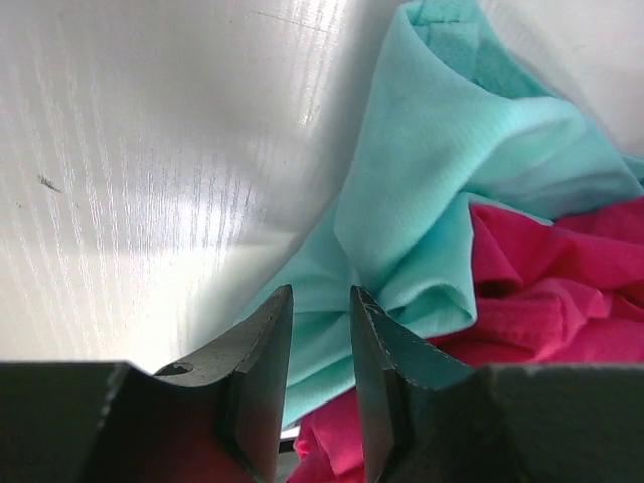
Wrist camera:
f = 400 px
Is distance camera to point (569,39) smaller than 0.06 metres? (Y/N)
N
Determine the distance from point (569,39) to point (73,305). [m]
0.216
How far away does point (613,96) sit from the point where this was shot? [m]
0.152
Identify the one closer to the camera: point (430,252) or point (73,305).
point (430,252)
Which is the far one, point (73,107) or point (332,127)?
point (332,127)
